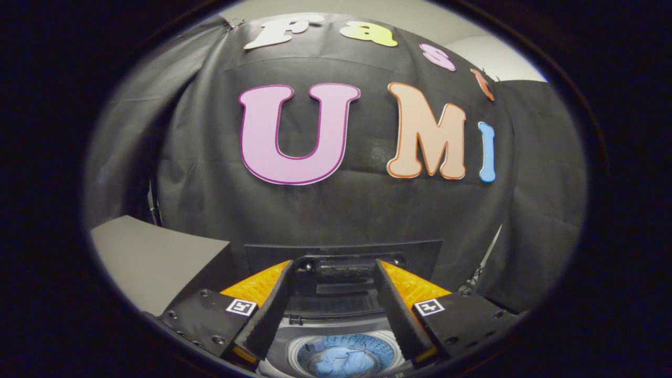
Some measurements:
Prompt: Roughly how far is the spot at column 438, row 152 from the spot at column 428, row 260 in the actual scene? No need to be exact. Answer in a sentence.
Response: Going straight from the spot at column 438, row 152 to the spot at column 428, row 260 covers 336 mm.

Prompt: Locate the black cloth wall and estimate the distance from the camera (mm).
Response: column 325, row 210, 432 mm

